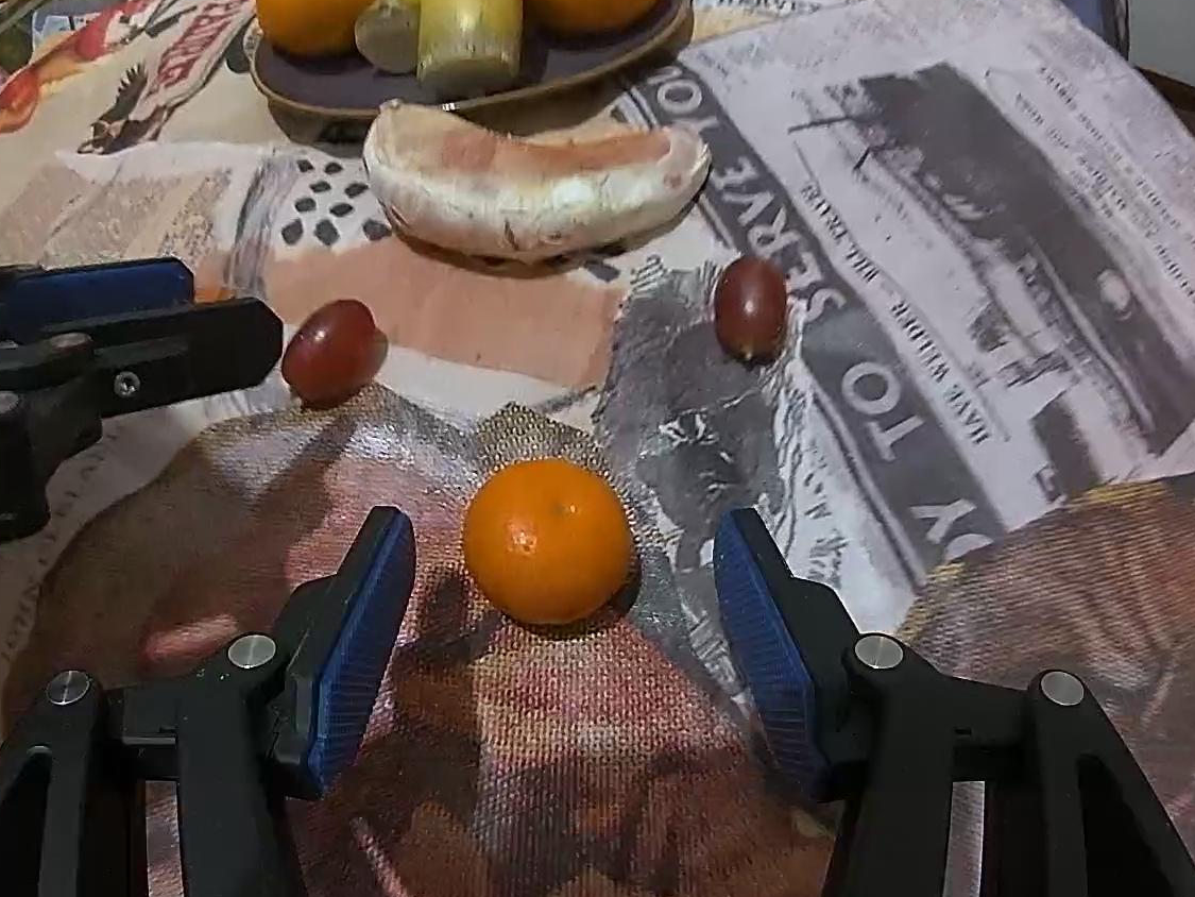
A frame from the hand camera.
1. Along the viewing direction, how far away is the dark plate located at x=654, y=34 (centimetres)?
Approximately 22.5 cm.
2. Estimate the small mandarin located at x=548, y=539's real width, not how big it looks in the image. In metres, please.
0.034 m, roughly.
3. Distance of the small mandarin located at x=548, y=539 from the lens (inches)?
Close to 4.8 in.
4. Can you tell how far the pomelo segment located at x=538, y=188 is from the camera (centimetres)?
I'd estimate 17.7 cm.
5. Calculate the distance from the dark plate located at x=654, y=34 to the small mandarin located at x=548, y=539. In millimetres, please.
192 mm
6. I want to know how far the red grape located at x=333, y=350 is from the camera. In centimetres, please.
15.8 cm or so.
